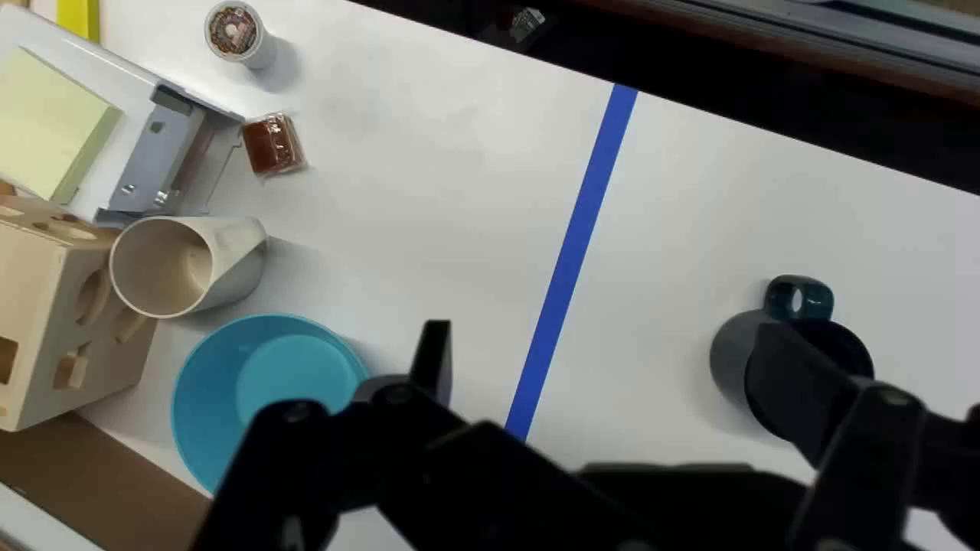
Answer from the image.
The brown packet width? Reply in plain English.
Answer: Around 5.2 centimetres across.
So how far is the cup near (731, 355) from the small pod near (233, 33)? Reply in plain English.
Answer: Close to 52.6 centimetres.
